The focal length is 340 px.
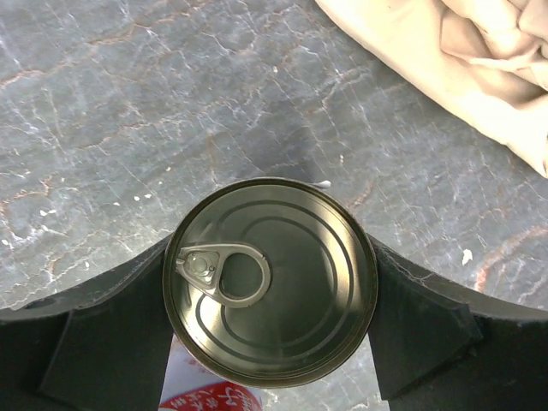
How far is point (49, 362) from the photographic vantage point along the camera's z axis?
0.188 ft

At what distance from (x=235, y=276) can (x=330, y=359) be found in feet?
0.145

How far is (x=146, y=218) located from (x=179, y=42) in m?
0.114

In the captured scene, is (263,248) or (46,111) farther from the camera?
(46,111)

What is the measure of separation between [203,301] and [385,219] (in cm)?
15.2

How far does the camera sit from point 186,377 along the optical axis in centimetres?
15.2

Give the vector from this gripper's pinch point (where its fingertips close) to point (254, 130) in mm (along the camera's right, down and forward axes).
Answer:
(-11, -66, 68)

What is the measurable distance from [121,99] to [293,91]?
0.359 feet

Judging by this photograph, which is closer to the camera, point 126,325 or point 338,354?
point 126,325

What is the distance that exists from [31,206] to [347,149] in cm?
20.9

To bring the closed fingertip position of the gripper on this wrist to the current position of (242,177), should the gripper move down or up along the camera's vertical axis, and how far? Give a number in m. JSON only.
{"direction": "up", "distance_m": 0.036}

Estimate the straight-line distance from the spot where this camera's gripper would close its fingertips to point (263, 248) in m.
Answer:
0.031

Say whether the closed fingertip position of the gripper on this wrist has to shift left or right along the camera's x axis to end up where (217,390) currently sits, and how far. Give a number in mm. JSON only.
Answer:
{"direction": "left", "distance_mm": 23}

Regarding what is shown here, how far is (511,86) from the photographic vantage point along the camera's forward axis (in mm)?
208

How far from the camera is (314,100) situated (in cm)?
21.7

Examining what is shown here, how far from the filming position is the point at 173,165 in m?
0.216

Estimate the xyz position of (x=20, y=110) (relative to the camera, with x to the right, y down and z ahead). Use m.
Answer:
(-0.158, -0.060, 0.207)

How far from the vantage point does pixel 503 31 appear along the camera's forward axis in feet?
0.612

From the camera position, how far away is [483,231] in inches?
9.20

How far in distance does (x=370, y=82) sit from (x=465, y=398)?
19.4cm

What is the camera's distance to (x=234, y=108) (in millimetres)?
215

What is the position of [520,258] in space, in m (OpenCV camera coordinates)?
(0.177, 0.037, 0.237)

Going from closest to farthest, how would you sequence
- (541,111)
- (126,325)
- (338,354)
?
(126,325), (338,354), (541,111)

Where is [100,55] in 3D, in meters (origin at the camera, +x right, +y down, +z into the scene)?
(-0.108, -0.094, 0.206)

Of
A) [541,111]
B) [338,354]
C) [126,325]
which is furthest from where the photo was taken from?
[541,111]

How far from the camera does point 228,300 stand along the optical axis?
0.386ft
